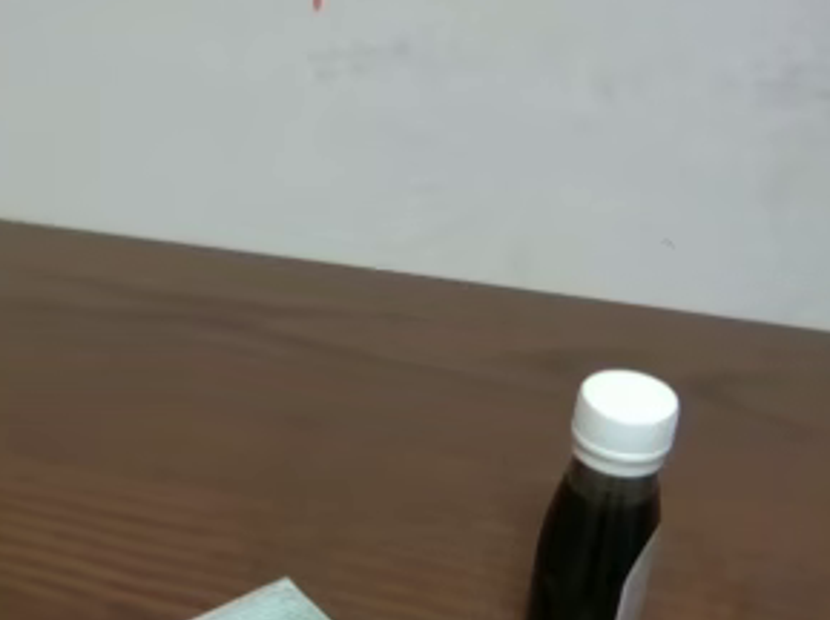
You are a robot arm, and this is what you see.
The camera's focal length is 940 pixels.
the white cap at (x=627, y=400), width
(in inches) Maybe 1.1 in.
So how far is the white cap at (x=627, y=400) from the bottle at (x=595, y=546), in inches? Approximately 1.9 in.
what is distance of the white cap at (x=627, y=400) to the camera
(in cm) It's roughly 27.3 cm from the lens.
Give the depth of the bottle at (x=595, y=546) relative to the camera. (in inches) Close to 11.3 in.
